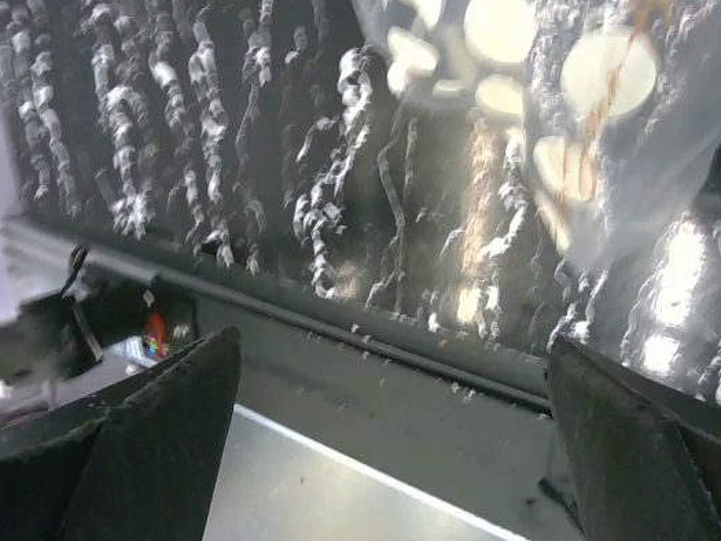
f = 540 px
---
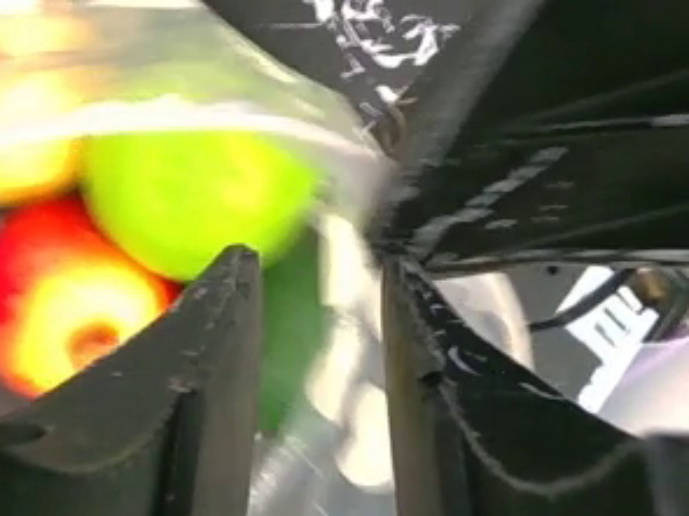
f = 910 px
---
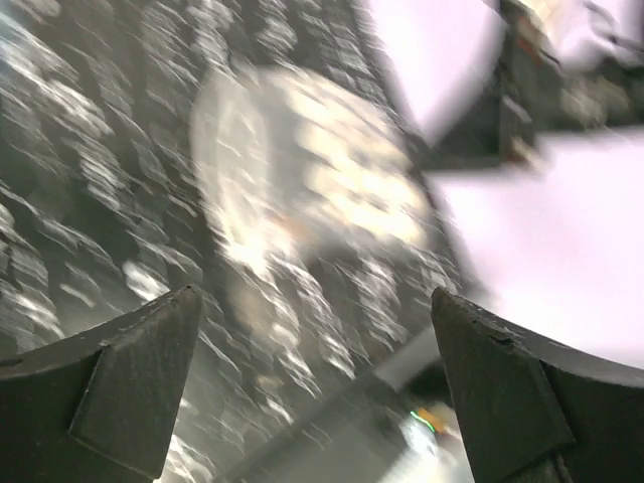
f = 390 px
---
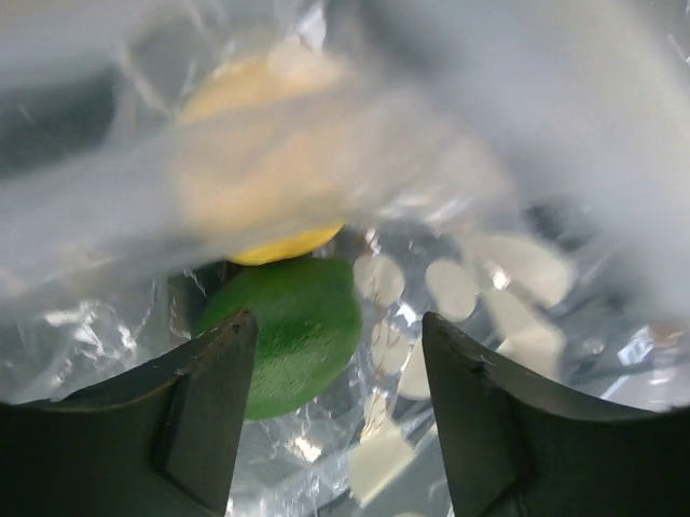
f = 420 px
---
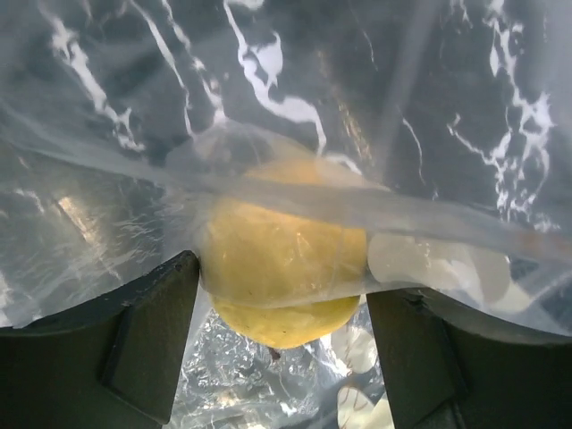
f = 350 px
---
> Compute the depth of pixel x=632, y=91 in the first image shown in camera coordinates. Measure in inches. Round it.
12 inches
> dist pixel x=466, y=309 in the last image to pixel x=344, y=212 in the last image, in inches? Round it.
5 inches
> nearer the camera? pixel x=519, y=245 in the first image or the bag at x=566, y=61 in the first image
the bag at x=566, y=61 in the first image
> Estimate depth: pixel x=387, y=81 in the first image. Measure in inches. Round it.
15 inches
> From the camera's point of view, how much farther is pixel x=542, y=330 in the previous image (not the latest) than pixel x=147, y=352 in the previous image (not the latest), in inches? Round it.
4 inches
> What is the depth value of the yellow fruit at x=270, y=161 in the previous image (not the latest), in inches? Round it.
8 inches
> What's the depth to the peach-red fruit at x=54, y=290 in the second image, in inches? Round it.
12 inches
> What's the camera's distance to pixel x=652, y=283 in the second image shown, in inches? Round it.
18 inches
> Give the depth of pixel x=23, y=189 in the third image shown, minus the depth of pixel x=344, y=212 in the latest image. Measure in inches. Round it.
5 inches
